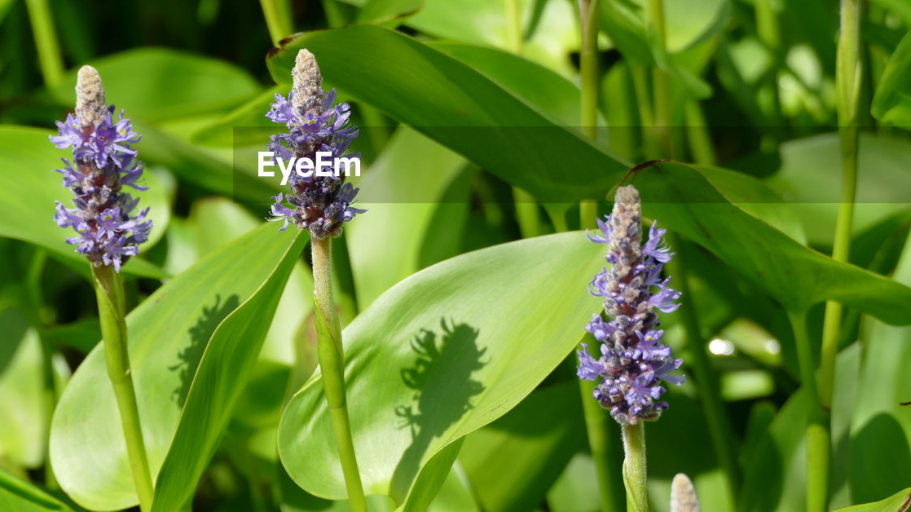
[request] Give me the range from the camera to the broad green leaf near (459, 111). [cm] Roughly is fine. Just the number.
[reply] 75
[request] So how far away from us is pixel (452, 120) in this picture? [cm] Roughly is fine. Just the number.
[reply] 75
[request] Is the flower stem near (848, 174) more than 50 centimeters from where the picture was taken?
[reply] yep
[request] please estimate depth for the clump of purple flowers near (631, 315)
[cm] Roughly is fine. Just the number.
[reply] 61
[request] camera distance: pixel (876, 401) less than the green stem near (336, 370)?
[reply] nope
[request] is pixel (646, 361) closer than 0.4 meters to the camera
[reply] nope
